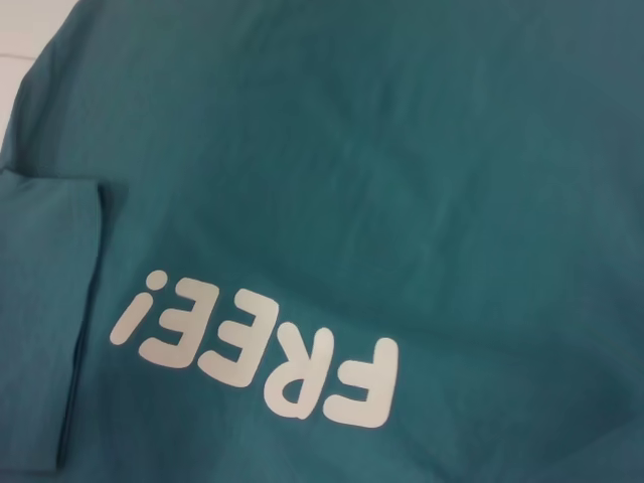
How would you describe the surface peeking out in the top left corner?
It is a pale, off-white surface with a thin line running across it.

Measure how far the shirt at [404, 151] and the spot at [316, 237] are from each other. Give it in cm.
~7.5 cm

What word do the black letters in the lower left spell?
The letters are whitish, not black; they spell "FREE!"

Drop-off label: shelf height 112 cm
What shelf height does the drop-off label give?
112 cm

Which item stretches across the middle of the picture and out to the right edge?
A teal shirt

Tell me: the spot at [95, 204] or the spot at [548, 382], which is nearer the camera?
The spot at [548, 382]

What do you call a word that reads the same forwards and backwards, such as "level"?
A palindrome

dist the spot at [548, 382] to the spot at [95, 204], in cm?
~30.8 cm

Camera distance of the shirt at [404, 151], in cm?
~37.0 cm

